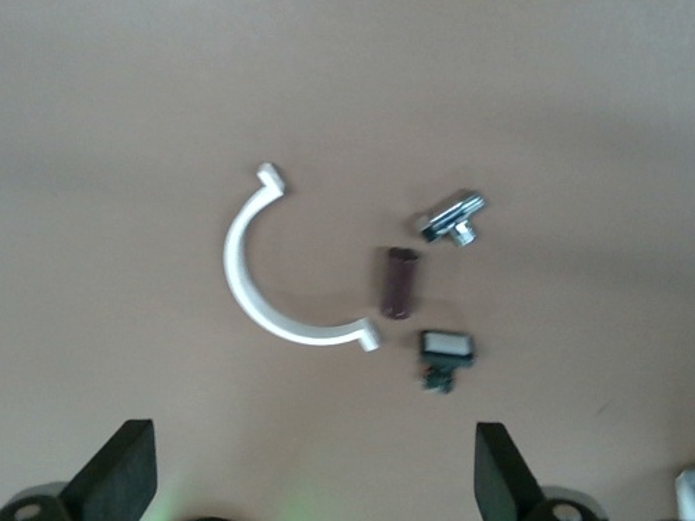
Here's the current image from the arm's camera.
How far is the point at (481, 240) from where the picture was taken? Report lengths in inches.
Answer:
Approx. 19.4 inches.
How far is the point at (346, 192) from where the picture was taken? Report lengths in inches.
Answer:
Approx. 19.1 inches.
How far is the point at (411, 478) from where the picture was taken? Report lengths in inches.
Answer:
Approx. 23.9 inches.
